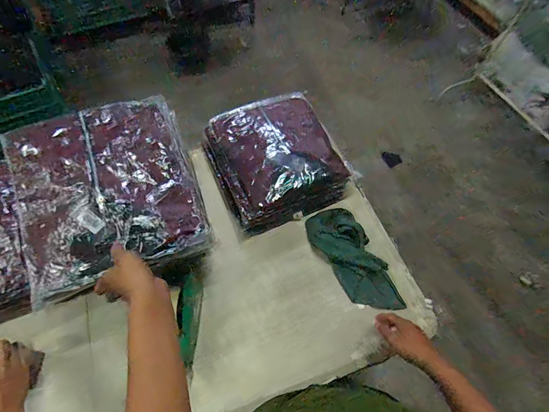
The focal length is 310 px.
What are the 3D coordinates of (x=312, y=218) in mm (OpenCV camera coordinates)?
(93, 31, 792)

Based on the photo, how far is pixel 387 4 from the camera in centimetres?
207.6

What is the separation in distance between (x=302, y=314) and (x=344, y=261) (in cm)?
16.1

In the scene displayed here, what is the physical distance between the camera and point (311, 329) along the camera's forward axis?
2.381 feet

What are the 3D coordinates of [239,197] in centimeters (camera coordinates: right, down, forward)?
(-8.8, -2.2, 77.6)

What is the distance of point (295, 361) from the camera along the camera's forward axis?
693 mm

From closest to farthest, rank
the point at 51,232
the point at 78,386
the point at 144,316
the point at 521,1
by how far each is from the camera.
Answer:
the point at 144,316
the point at 51,232
the point at 78,386
the point at 521,1

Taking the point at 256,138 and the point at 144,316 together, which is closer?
the point at 144,316

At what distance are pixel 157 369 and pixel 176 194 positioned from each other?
0.996ft

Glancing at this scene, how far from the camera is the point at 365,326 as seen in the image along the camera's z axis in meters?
0.718

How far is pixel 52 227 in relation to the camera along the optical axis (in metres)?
0.520

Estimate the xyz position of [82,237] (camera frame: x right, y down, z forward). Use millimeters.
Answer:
(-321, 53, 513)

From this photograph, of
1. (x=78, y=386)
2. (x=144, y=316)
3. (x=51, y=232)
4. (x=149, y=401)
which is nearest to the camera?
(x=149, y=401)

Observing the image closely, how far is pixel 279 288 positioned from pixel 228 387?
0.763ft

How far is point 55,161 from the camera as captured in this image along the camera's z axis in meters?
0.556

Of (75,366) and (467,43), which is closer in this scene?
(75,366)

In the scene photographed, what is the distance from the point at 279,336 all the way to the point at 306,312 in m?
0.082

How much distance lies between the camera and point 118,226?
520mm

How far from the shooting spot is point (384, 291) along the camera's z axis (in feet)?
2.420

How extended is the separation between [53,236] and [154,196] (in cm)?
17.7

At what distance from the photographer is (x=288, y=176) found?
754mm

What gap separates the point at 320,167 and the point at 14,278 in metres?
0.702

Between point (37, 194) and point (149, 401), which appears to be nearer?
point (149, 401)
